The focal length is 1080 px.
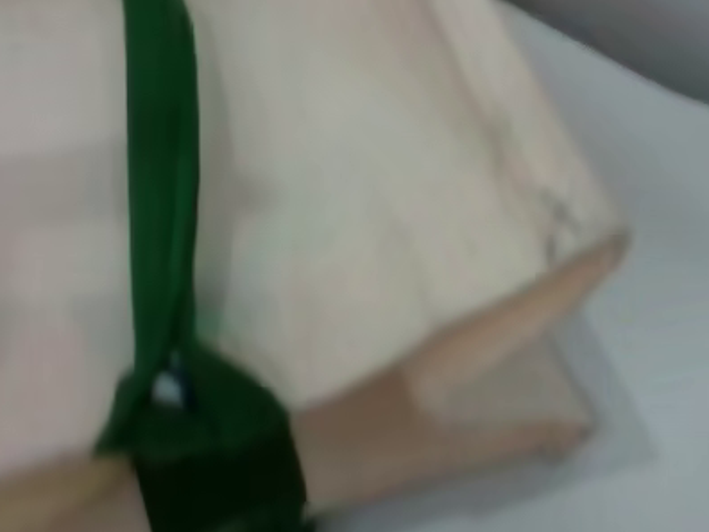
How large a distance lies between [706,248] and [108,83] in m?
0.160

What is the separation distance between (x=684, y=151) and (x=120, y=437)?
172 millimetres

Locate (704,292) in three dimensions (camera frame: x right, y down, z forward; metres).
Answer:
(0.088, 0.007, 0.277)

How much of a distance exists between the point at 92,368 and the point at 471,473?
9.0 cm

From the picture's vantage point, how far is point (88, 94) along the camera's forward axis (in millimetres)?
276

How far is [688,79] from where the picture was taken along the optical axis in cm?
34.9

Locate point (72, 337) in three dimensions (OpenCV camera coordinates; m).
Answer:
(-0.062, 0.016, 0.237)

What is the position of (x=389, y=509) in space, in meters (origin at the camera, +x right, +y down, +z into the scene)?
(0.008, 0.056, 0.251)

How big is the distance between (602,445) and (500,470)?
25 millimetres

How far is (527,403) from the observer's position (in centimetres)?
25.6

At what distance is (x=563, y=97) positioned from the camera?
31.2 centimetres

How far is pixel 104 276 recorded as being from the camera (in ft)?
0.807

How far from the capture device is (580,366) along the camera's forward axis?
267 millimetres

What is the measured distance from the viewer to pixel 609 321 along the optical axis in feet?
0.899

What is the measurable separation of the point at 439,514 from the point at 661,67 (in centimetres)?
17.7

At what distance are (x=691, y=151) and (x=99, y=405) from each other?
0.569 ft

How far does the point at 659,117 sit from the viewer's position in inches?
12.06

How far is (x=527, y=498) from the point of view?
9.90 inches
